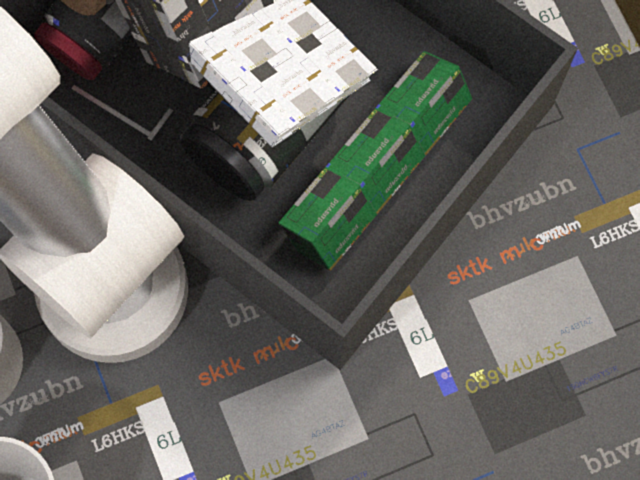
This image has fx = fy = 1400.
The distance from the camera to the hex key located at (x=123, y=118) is 120.4 cm.
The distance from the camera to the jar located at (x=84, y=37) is 116.3 cm.
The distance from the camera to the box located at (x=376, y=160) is 114.2 cm.
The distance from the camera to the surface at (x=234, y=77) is 106.3 cm.
